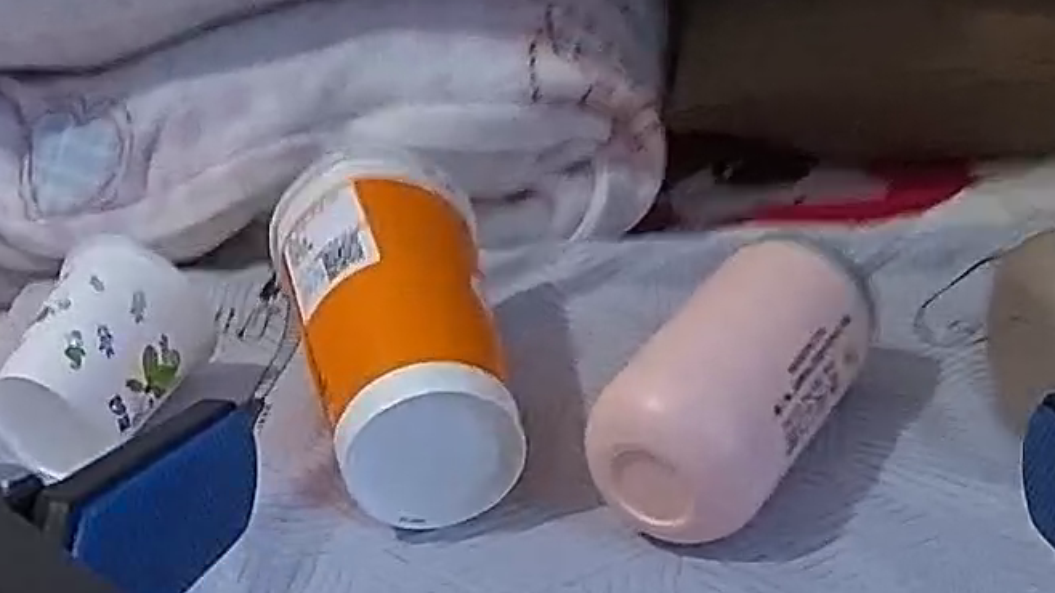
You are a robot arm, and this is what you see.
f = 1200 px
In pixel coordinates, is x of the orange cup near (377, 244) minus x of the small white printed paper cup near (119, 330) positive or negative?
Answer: positive
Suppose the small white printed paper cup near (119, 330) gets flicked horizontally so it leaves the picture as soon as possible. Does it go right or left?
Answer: left
